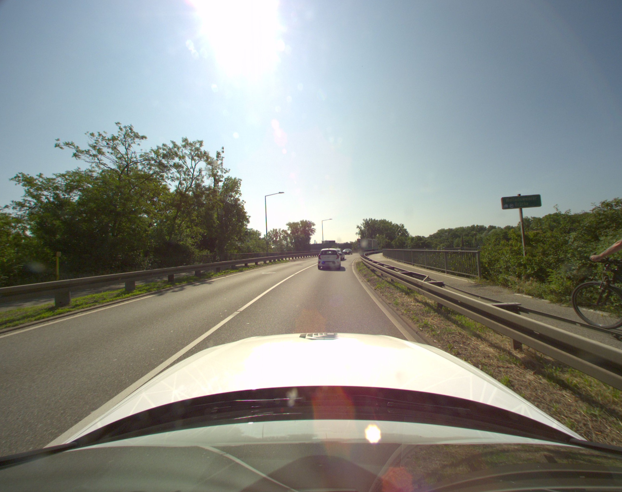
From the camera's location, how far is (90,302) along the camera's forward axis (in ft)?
19.9

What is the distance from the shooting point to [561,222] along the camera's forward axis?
613 cm

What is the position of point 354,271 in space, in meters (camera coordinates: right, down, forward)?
(2.45, 1.64, 14.71)

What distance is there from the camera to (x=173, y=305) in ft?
20.1

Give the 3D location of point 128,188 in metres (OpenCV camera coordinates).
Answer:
(-10.29, -3.07, 12.86)

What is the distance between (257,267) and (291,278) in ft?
24.4

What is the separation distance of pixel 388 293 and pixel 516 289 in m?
3.18

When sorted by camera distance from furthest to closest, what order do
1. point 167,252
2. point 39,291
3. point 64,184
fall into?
point 167,252
point 64,184
point 39,291

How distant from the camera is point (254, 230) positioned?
95.8 feet

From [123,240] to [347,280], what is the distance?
12020mm

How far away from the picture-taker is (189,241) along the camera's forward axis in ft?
53.6

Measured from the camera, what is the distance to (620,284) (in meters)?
3.34

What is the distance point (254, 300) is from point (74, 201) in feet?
40.8

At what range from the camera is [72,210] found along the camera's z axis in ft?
31.9

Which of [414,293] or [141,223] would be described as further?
[141,223]

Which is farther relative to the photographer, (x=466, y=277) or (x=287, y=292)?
(x=466, y=277)

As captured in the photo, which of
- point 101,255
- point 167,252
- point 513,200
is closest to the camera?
point 513,200

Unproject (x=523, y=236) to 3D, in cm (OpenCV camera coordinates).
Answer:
(614, -25, 685)

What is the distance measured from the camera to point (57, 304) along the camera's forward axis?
19.6 ft

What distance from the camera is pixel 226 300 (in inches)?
261

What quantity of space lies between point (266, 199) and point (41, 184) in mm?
20580

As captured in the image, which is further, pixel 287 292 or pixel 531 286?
pixel 287 292

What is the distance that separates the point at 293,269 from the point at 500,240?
38.8 feet
